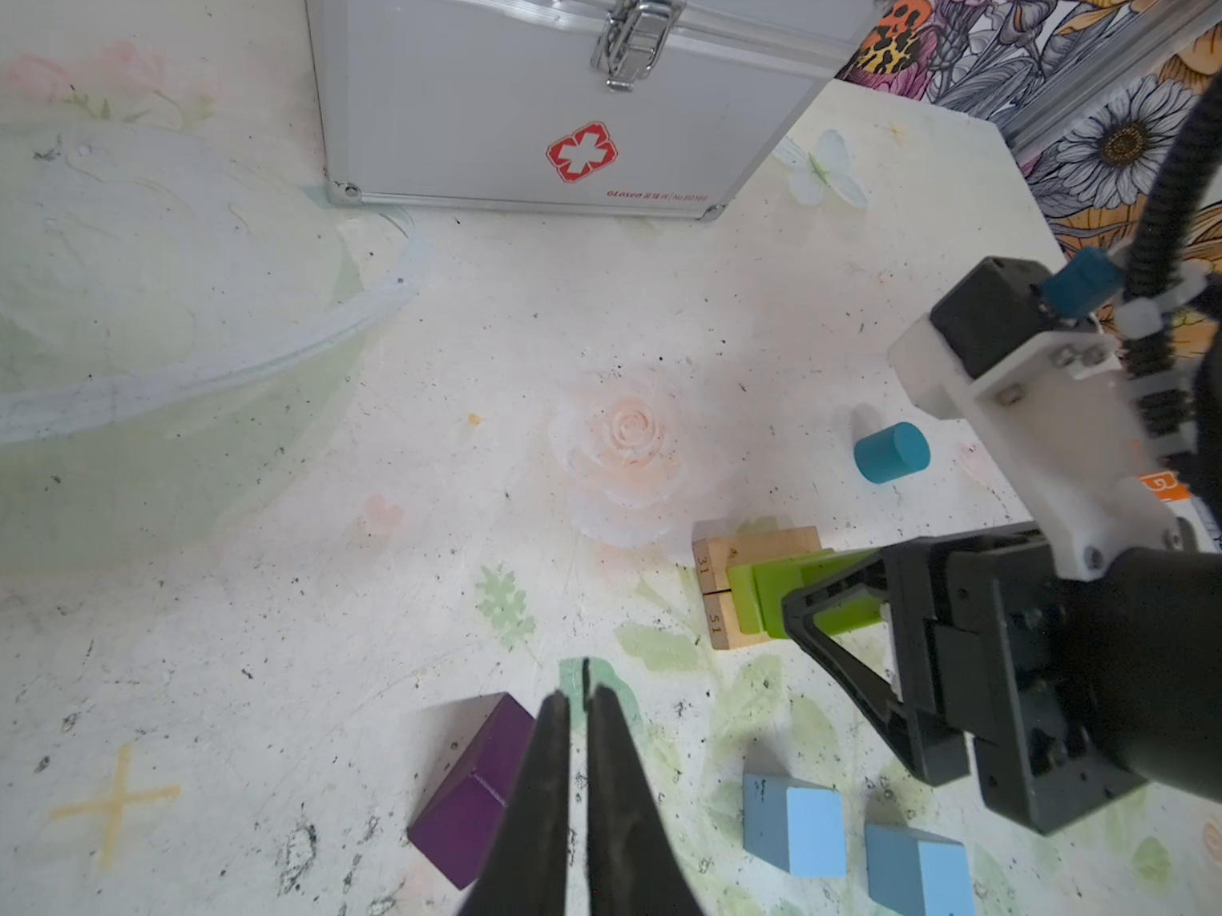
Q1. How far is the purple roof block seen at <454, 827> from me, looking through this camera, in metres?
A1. Approximately 0.195 metres.

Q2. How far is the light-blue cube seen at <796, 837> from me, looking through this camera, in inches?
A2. Approximately 8.9 inches.

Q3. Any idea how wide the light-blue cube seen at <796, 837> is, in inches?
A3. Approximately 1.6 inches.

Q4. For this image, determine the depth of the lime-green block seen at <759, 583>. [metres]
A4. Approximately 0.252 metres.

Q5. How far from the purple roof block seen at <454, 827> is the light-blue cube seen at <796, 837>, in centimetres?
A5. Approximately 14.2 centimetres.

